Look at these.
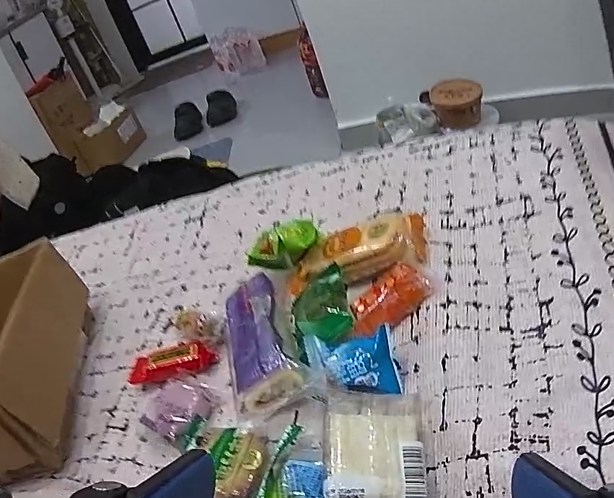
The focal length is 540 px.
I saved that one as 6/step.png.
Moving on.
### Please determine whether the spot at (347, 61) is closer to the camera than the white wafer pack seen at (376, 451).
No

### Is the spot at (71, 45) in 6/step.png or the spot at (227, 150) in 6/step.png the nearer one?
The nearer one is the spot at (227, 150) in 6/step.png.

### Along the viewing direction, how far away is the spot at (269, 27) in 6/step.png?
Maybe 257 cm.

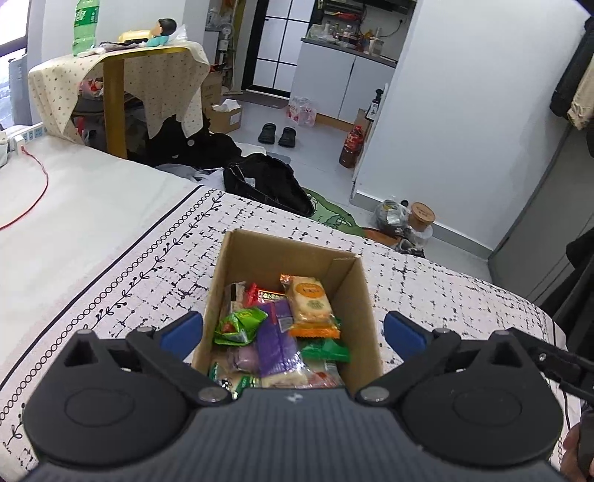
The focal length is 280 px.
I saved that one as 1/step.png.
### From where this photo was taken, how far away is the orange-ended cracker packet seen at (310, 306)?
27 cm, roughly.

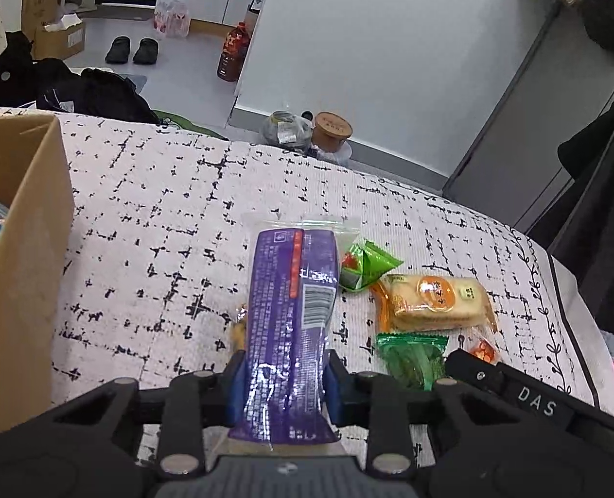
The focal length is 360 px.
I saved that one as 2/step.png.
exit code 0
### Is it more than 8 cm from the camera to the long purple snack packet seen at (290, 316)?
Yes

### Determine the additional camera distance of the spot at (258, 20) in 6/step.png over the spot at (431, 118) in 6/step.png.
Approximately 121 cm.

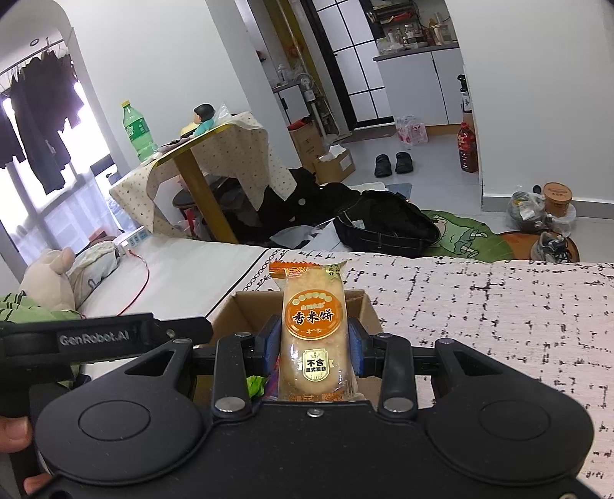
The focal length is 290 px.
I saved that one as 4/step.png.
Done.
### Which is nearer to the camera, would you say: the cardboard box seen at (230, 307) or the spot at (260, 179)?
It's the cardboard box seen at (230, 307).

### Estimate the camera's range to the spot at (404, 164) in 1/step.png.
Close to 127 cm.

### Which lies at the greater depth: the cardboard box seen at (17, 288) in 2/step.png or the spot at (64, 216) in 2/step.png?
The spot at (64, 216) in 2/step.png, I'd say.

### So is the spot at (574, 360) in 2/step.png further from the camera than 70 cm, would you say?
No

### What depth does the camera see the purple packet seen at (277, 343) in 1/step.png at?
Maybe 25 cm.

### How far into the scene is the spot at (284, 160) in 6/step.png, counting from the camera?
Depth: 167 cm.

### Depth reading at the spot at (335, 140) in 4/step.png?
The spot at (335, 140) in 4/step.png sits about 293 cm away.

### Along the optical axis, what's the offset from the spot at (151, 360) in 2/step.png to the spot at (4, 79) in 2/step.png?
by 65 cm

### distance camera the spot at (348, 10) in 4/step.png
The spot at (348, 10) in 4/step.png sits about 211 cm away.

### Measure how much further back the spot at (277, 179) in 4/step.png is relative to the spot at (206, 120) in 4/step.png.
About 32 cm further away.

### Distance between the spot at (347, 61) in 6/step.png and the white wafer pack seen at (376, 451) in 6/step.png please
Looks like 134 cm.

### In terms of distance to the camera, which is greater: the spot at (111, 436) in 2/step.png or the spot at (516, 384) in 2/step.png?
The spot at (516, 384) in 2/step.png, by depth.

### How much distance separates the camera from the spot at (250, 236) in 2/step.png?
28 cm.

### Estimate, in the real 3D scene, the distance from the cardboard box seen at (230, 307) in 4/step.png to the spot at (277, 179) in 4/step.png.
Somewhere around 83 cm.

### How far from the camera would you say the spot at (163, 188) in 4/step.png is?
About 156 cm.

